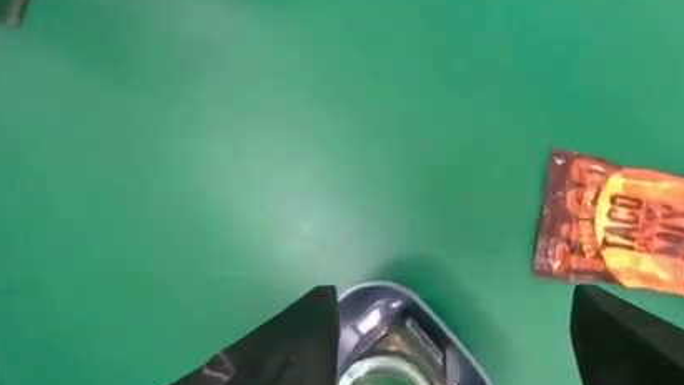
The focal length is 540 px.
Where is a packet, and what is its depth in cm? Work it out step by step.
Location: (649, 230)
Opposite edges: (642, 287), (660, 172)
Apparent size = √((660 - 642)² + (287 - 172)²) = 116 px
Real size ≈ 6.9 cm
Depth = focal length · real size / apparent size = 540 · 6.9 / 116 = 32.1 cm
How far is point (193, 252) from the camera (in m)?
0.349
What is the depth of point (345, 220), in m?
0.342
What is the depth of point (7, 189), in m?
0.356
